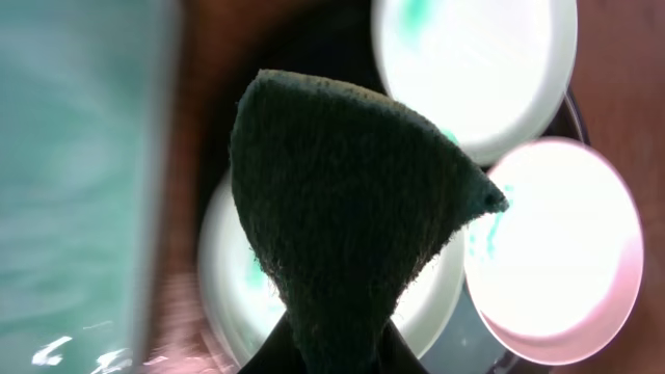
Estimate the camera's range to the dark sponge located at 353,197. (Unit: cm) Number only.
6.8
Pixel 414,23 — depth, in cm? Number only.
24.8
What distance separates pixel 549,159 from the camera, in cm? Number only.
28.6
For this image, determine the depth of pixel 208,133. (Unit: cm) Number only.
20.4
How far is the dark sponge located at 353,197 away from pixel 187,318, in cm? Number only.
17.8
